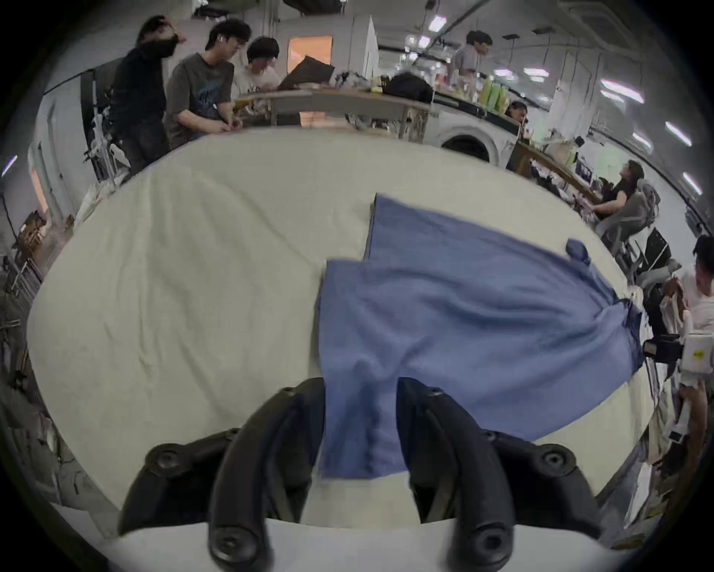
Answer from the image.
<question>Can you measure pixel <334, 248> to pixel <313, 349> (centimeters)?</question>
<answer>11.9 cm</answer>
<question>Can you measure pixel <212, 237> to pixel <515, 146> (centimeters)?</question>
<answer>156.7 cm</answer>
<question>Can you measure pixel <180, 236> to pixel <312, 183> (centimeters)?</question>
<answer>22.7 cm</answer>
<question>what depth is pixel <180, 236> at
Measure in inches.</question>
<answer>8.6 in</answer>
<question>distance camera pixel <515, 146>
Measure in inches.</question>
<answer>34.7 in</answer>
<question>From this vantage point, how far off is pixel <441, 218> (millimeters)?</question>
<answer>292 mm</answer>
